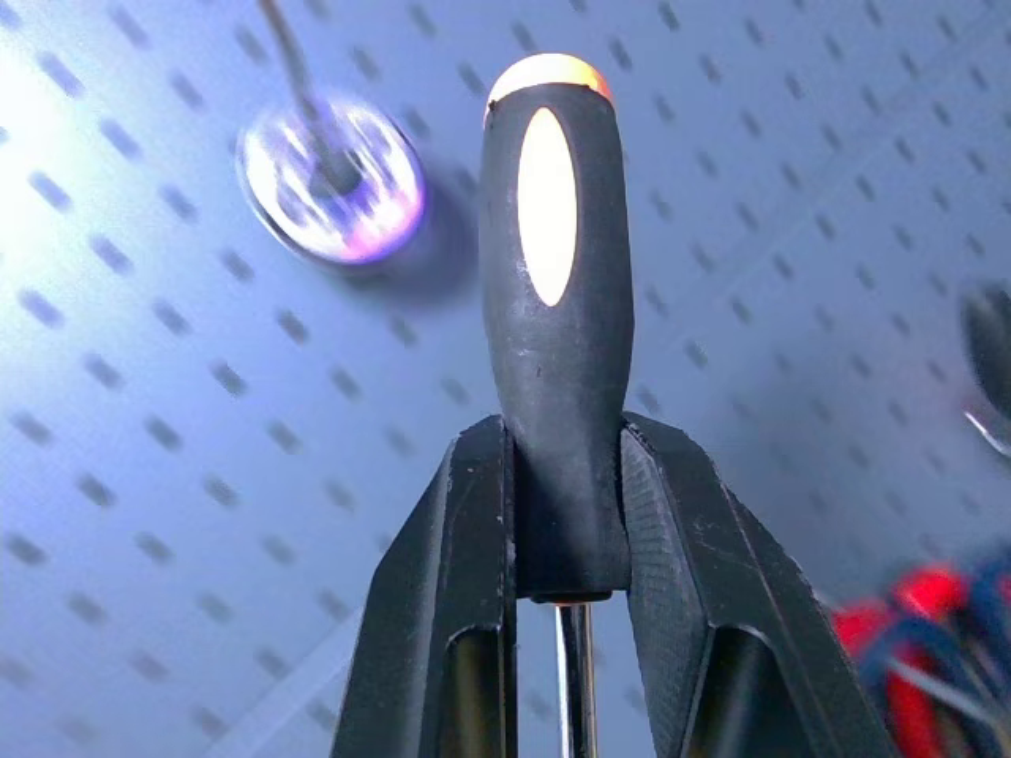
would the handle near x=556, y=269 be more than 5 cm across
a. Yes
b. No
b. No
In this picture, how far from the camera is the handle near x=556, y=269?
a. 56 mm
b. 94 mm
b. 94 mm
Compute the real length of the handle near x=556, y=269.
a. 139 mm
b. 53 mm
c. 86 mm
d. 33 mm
c. 86 mm
